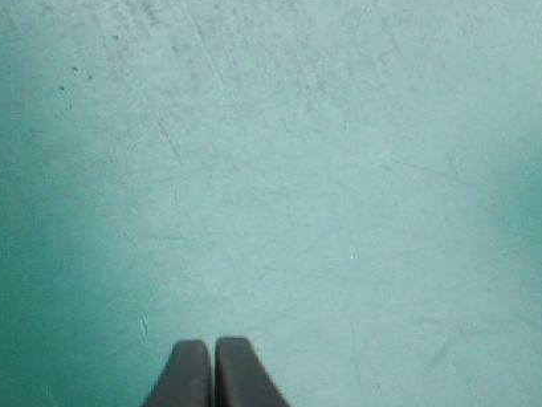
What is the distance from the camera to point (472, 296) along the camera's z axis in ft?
1.103

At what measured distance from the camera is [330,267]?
0.334 meters

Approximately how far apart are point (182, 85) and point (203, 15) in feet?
0.147

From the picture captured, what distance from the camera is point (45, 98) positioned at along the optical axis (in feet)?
1.136

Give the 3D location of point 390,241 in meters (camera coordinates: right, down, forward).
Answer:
(0.060, 0.020, 0.341)

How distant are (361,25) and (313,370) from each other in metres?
0.191

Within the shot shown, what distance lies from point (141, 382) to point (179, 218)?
8.4 centimetres

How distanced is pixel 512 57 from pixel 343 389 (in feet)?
0.666

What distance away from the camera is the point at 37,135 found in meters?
0.340

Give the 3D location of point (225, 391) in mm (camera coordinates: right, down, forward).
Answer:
(-7, 28, 95)

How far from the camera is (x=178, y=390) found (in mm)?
94

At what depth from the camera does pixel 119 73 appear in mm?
354

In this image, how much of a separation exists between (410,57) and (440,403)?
0.599ft

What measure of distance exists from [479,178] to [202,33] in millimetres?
167

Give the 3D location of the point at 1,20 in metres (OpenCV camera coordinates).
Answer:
(-0.150, -0.102, 0.357)

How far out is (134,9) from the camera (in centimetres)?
36.6

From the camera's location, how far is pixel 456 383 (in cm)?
32.3

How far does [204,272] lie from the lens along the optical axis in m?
0.327
